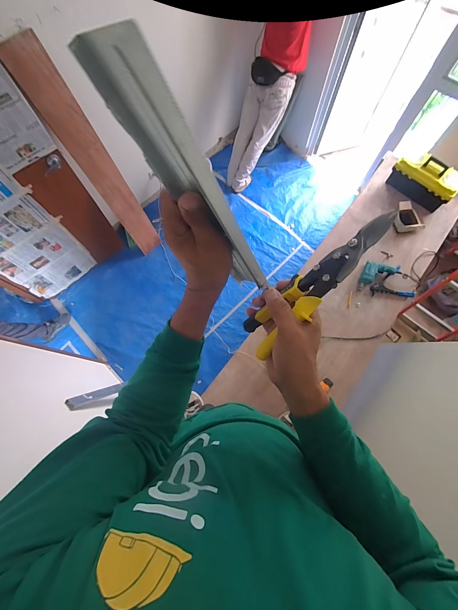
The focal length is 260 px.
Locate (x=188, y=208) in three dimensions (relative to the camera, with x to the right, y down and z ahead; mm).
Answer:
(-41, -96, 264)

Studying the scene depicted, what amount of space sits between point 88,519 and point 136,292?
2377mm

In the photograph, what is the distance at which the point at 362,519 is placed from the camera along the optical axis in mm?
301

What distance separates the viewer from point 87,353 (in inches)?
86.40

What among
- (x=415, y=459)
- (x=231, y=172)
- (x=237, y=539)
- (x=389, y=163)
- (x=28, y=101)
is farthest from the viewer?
(x=231, y=172)

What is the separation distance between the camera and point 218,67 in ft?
6.655

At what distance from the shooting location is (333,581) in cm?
20.8

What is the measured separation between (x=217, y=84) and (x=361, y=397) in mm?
2593

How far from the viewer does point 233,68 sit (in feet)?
6.724

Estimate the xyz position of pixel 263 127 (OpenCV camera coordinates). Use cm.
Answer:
(28.2, -144.7, 214.9)

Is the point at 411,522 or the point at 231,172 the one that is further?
the point at 231,172

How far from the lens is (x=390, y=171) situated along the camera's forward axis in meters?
1.730

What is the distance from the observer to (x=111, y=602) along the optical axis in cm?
16.5

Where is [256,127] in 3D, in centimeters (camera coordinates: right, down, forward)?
(22.3, -145.5, 216.1)

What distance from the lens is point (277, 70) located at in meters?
1.858

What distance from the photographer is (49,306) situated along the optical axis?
2.273 meters

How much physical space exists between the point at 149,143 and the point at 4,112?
1536 mm

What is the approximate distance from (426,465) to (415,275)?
1050 mm

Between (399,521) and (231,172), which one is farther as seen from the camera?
(231,172)

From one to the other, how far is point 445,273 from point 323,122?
1.640 metres

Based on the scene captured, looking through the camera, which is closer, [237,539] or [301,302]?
[237,539]

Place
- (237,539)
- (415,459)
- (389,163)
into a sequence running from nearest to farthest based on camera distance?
(237,539) → (415,459) → (389,163)

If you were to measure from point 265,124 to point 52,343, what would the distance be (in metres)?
2.477
